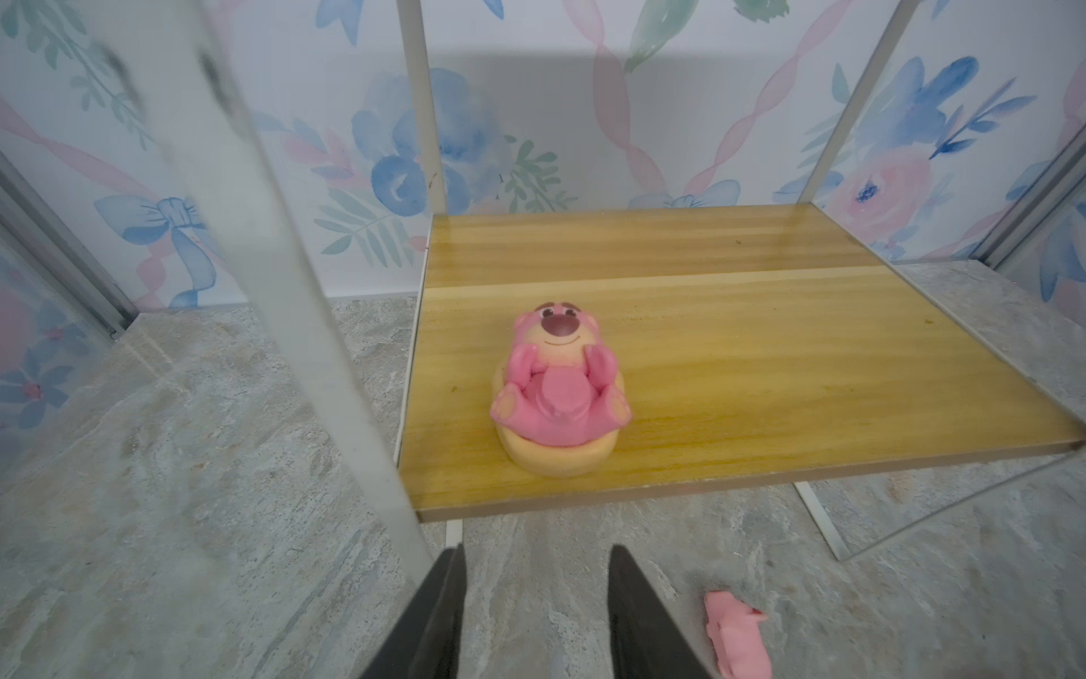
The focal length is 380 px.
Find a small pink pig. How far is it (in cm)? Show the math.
Position in the image: (733, 618)
Opposite edges: (709, 637), (759, 633)
Size in the image = √((759 − 709)² + (637 − 633)²) = 50 px
Actual size ≈ 2.8 cm
Depth = focal length × actual size / size in the image = 380 × 2.8 / 50 = 21.3 cm
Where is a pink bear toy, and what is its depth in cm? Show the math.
Position in the image: (560, 402)
Opposite edges: (551, 445), (588, 314)
Size in the image = √((588 − 551)² + (445 − 314)²) = 136 px
Actual size ≈ 5.0 cm
Depth = focal length × actual size / size in the image = 380 × 5.0 / 136 = 14.0 cm
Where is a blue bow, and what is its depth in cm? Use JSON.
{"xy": [141, 220], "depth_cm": 39.5}
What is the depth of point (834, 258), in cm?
24.6
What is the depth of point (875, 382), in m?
0.18
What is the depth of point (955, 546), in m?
0.29
